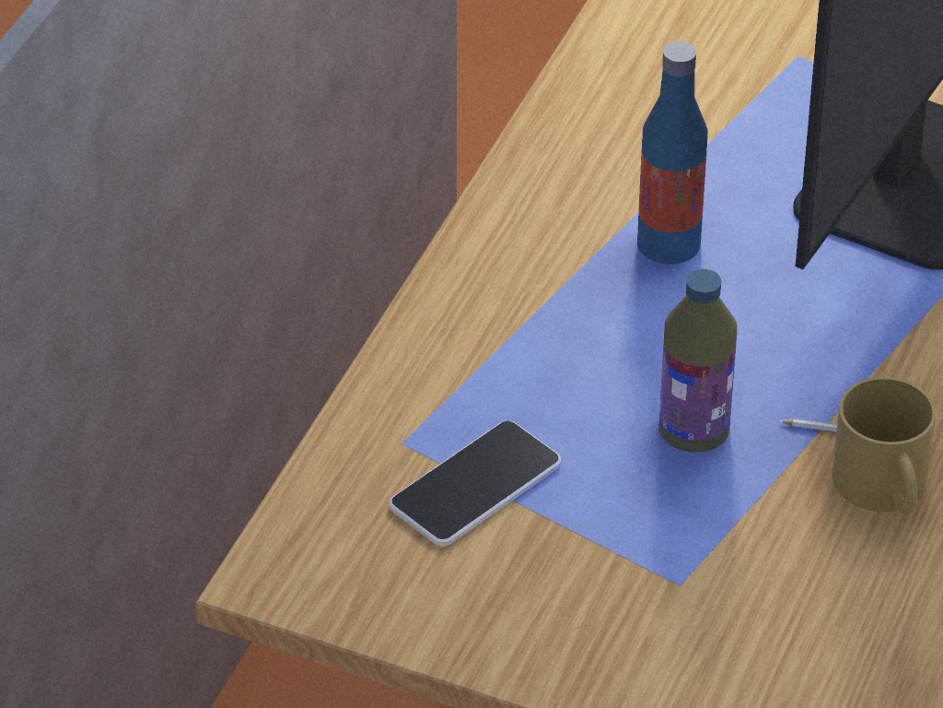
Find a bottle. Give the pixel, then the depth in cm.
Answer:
(698, 367), 308.2 cm

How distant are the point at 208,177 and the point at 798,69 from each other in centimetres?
60.9

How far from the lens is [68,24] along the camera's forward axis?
2989 mm

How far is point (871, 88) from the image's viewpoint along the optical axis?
3.171 meters

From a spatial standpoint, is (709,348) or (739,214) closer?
(709,348)

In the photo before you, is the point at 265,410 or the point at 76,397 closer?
the point at 76,397

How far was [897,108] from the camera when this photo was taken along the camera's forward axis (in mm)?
3267

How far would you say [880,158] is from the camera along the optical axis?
3277mm

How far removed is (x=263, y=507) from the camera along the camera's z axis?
10.182 feet

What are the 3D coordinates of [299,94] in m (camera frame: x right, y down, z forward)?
(-0.172, -0.259, 3.555)

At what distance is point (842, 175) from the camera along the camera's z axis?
10.443 feet

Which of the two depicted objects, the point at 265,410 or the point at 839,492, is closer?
the point at 839,492

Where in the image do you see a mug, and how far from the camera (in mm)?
[883,444], 3046 mm

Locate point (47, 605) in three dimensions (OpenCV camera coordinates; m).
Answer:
(-0.394, 0.233, 3.304)

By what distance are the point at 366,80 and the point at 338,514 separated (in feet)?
2.508

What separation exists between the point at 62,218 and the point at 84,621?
48.8cm

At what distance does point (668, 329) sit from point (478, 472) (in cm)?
21.1

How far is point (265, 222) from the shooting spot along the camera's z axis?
3.565m

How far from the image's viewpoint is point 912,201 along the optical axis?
338.4cm
